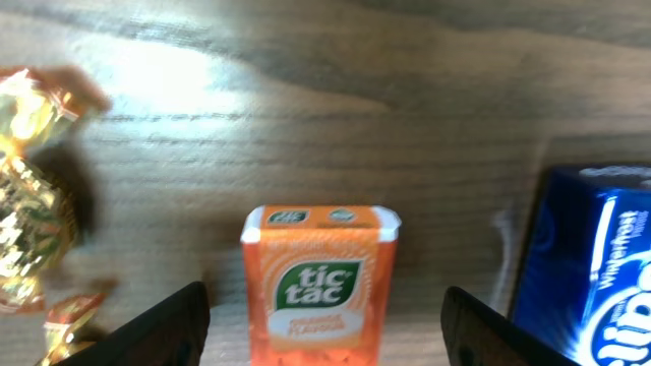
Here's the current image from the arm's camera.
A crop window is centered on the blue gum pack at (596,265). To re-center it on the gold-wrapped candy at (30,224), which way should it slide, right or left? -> Left
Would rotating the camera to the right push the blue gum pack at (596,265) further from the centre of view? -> No
